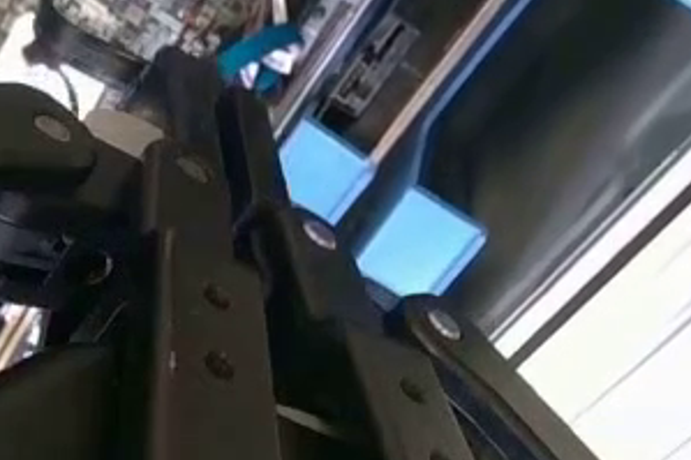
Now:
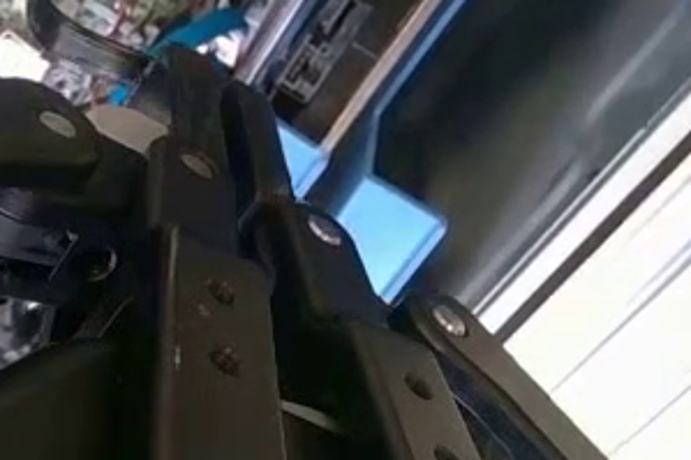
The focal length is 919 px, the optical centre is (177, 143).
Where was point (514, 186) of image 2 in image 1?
[555, 200]
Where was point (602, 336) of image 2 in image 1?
[648, 350]
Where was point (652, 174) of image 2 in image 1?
[683, 194]
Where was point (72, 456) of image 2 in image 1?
on the gripper
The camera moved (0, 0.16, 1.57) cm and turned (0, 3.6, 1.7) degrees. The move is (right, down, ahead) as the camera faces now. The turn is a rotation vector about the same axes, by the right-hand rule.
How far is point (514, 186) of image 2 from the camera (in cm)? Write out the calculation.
In image 1: (555, 200)
Lens distortion: small
With the camera's turn undone = (555, 200) rotated by (0, -3.6, -1.7) degrees = (491, 189)
Shift in x = 491 − 514 = -23 px
Pixels from centre = 491 − 177 = 314 px
Depth = (focal length × move right − pixels from centre × move ahead) / shift = (919 × 0 − 314 × 1.57) / (-23) = (0 − 492.98) / (-23) = -492.98 / (-23) = 21.4 cm
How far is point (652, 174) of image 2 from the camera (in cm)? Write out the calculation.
In image 1: (683, 194)
Lens distortion: small
With the camera's turn undone = (683, 194) rotated by (0, -3.6, -1.7) degrees = (611, 179)
Shift in x = 611 − 652 = -41 px
Pixels from centre = 611 − 177 = 434 px
Depth = (focal length × move right − pixels from centre × move ahead) / shift = (919 × 0 − 434 × 1.57) / (-41) = (0 − 681.38) / (-41) = -681.38 / (-41) = 16.6 cm
